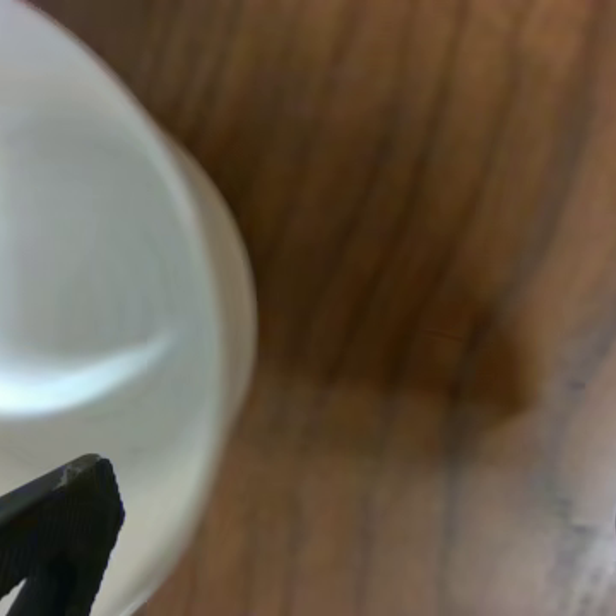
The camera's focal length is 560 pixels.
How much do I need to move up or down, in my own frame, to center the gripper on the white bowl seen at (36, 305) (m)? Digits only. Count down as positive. -0.015
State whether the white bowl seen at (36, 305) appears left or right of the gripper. left
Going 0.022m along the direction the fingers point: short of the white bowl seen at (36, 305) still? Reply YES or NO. YES
